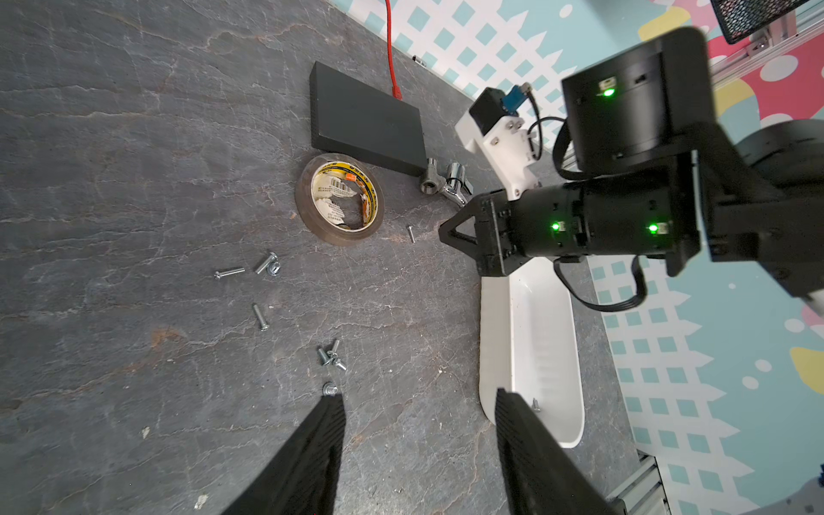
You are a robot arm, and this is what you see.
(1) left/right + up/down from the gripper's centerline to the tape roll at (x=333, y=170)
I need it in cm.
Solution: 9.4 cm to the left; 1.5 cm up.
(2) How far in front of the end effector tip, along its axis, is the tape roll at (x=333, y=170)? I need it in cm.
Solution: 27.2 cm.
